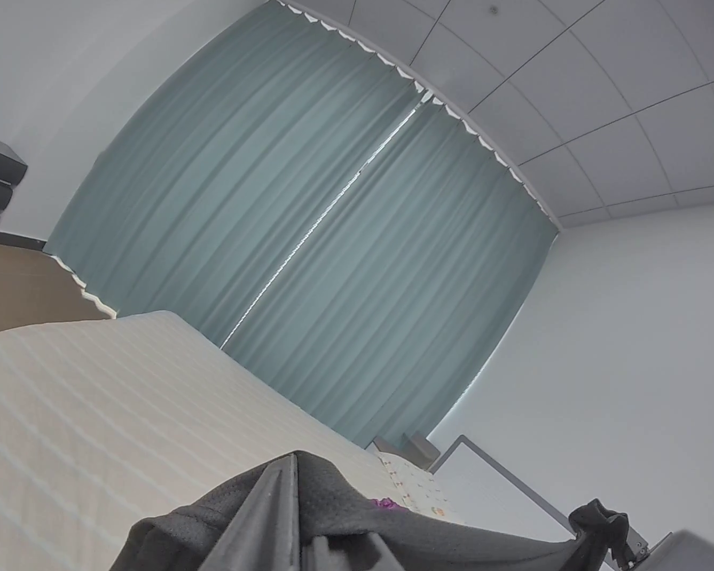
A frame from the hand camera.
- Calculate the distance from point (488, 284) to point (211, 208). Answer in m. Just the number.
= 2.11
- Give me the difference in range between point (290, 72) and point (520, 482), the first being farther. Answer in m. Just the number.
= 0.63
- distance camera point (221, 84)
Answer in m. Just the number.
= 1.67
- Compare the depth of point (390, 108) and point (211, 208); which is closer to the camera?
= point (211, 208)
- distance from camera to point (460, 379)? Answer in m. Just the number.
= 2.10
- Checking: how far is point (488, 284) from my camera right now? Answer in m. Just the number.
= 2.17
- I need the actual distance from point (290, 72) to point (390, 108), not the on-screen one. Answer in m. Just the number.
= 0.79
